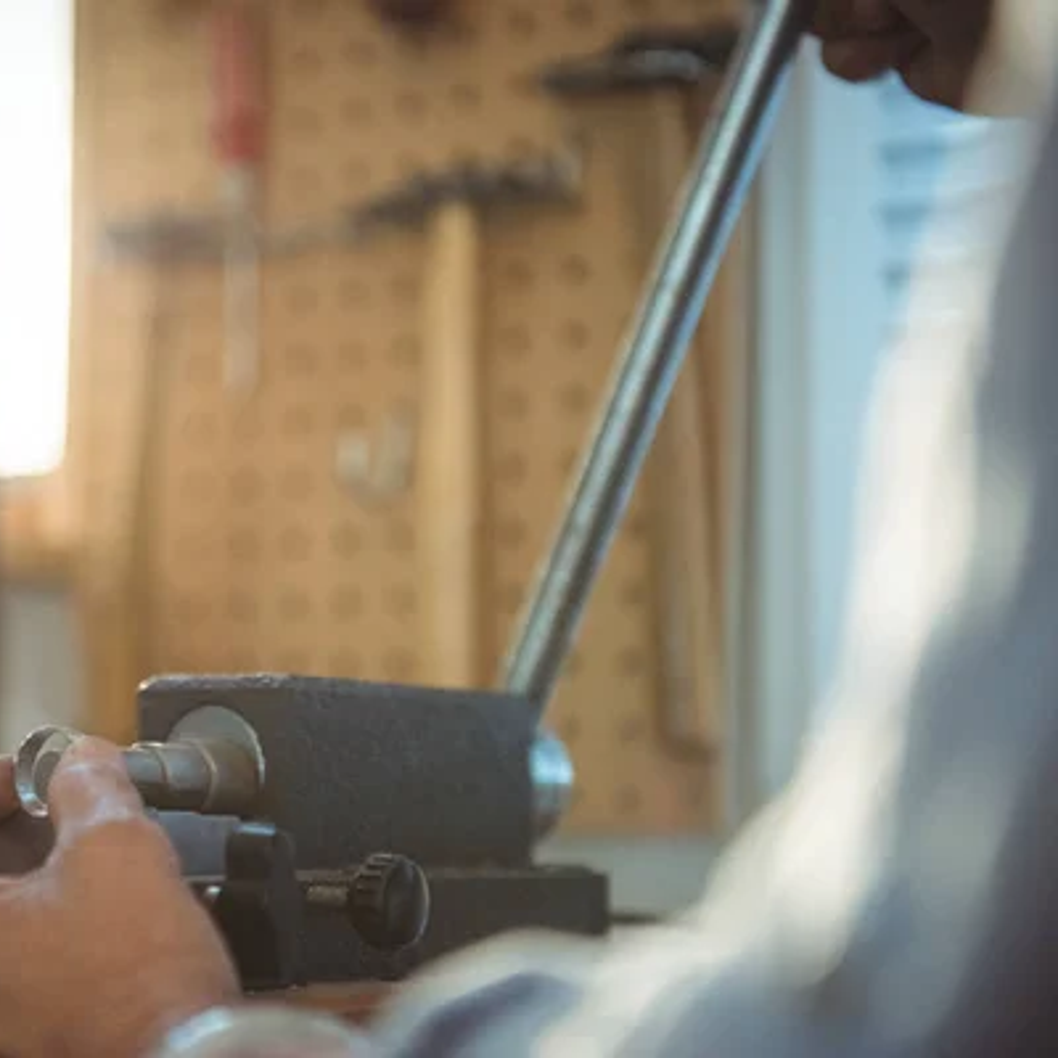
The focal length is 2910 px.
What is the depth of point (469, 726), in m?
1.131
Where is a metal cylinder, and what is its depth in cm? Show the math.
Pixel: (194, 776)
Edge pixels: (128, 768), (257, 784)
Apparent size = sqrt((257 - 128)^2 + (784 - 768)^2) = 130 px
Real size ≈ 4.4 cm
Distance = focal length * real size / apparent size = 2910 * 4.4 / 130 = 98.5 cm
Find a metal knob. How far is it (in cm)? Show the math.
Pixel: (379, 900)
Edge pixels: (308, 884), (429, 911)
Apparent size = sqrt((429 - 308)^2 + (911 - 884)^2) = 124 px
Real size ≈ 4.2 cm
Distance = focal length * real size / apparent size = 2910 * 4.2 / 124 = 98.6 cm
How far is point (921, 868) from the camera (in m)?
0.728
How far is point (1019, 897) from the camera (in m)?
0.713
